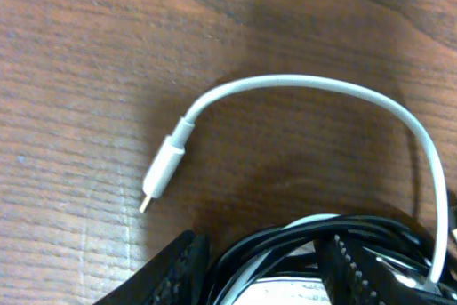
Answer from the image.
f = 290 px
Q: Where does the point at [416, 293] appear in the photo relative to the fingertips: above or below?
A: The point at [416, 293] appears below the fingertips in the photo.
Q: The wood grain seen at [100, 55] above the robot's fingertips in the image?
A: Yes.
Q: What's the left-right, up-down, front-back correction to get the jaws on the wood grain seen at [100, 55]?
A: About 1.9 inches left, 2.3 inches up and 0.8 inches forward.
